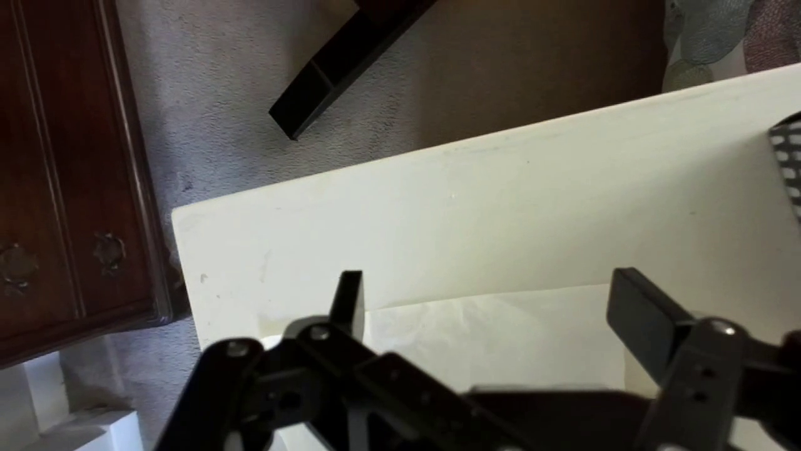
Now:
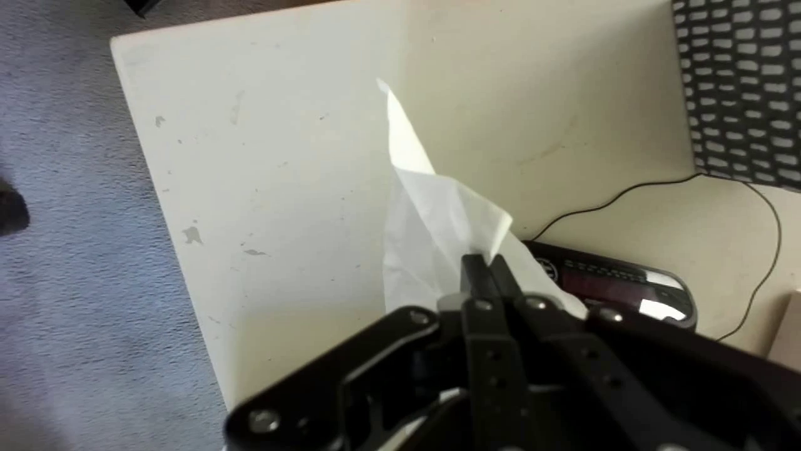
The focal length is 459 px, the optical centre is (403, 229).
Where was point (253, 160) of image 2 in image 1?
[279, 314]
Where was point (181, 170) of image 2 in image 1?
[221, 320]
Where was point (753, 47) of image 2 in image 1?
out of view
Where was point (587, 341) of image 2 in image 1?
on the gripper
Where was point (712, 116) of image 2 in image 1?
out of view
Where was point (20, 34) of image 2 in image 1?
[214, 158]
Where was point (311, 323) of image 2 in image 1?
out of view
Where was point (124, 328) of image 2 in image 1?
hidden
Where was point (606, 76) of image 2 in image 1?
[674, 218]
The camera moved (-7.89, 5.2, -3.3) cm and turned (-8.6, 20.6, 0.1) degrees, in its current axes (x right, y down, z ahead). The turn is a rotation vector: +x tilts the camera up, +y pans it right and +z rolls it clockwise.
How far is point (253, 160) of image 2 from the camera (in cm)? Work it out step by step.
In image 1: (279, 314)
Lens distortion: small
Without the rotation = (279, 314) rotated by (8.6, -20.6, -0.1) degrees = (77, 253)
Disparity in x = 77 - 253 = -176 px
Pixels from centre = 77 - 403 = -326 px
Depth = (focal length * move right - pixels from centre * move ahead) / disparity = (459 * (-7.89) - (-326) * (-3.3)) / (-176) = (-3621.51 - 1075.8) / (-176) = -4697.31 / (-176) = 26.7 cm
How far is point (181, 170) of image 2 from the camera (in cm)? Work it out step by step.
In image 1: (221, 320)
Lens distortion: small
Without the rotation = (221, 320) rotated by (8.6, -20.6, -0.1) degrees = (-6, 263)
Disparity in x = -6 - 181 = -187 px
Pixels from centre = -6 - 403 = -409 px
Depth = (focal length * move right - pixels from centre * move ahead) / disparity = (459 * (-7.89) - (-409) * (-3.3)) / (-187) = (-3621.51 - 1349.7) / (-187) = -4971.21 / (-187) = 26.6 cm
